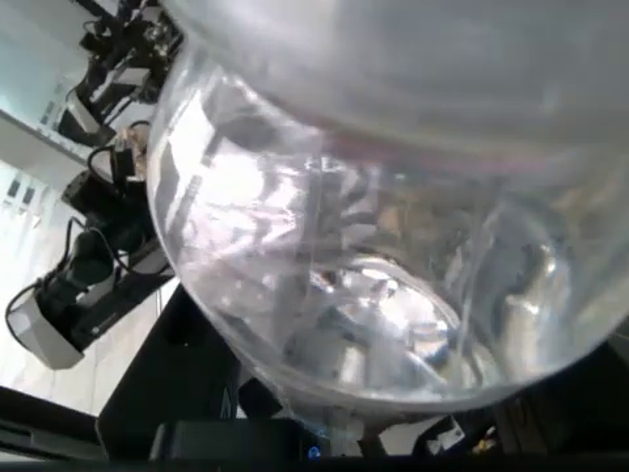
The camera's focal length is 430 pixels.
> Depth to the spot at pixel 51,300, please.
roughly 66.0 cm
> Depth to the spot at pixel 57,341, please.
roughly 67.3 cm
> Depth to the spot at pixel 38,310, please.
roughly 65.5 cm
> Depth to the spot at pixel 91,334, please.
roughly 67.9 cm
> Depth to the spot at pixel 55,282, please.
roughly 65.6 cm
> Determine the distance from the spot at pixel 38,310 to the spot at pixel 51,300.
roughly 2.3 cm
